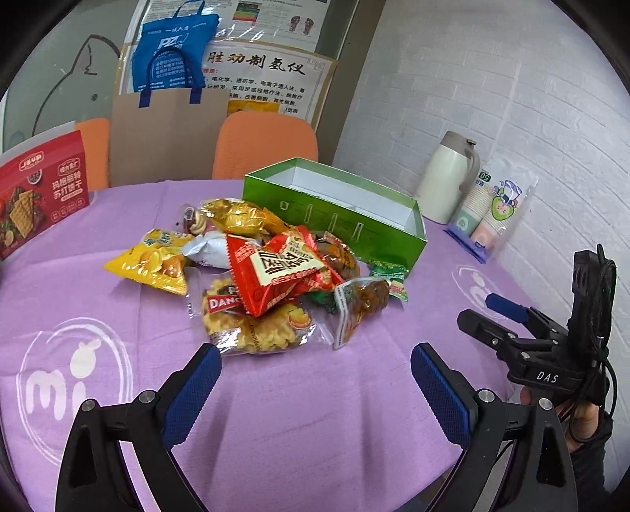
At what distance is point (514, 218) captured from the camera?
1.401ft

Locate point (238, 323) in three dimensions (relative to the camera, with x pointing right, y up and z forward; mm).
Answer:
(-60, -36, 179)

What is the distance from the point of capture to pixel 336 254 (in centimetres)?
26.1

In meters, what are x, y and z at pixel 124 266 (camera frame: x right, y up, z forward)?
(-0.181, 0.009, 0.176)

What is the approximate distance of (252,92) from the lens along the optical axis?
0.79 meters

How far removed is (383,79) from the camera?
0.75 metres

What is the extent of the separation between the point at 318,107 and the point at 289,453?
124.1 cm

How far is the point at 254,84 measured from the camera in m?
0.77

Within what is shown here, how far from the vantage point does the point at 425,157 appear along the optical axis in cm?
68.5

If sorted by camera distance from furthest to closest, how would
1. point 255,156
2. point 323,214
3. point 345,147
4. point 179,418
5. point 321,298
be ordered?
1. point 345,147
2. point 255,156
3. point 323,214
4. point 321,298
5. point 179,418

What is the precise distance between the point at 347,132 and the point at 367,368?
3.748 feet

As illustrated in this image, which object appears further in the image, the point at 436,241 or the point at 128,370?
the point at 436,241

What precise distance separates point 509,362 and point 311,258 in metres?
0.17

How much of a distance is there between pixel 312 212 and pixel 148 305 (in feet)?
0.78

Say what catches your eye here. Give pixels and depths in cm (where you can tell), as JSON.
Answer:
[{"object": "yellow chip bag", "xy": [154, 266], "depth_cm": 19.0}, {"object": "red triangular packet", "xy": [276, 272], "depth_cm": 18.4}, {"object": "red cracker box", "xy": [36, 197]}, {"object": "small green packet", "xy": [390, 280]}, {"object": "bare purple tablecloth", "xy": [276, 414], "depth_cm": 16.0}]

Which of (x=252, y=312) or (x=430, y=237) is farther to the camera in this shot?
(x=430, y=237)

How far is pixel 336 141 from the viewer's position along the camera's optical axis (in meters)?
1.11

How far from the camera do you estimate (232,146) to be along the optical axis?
640 mm
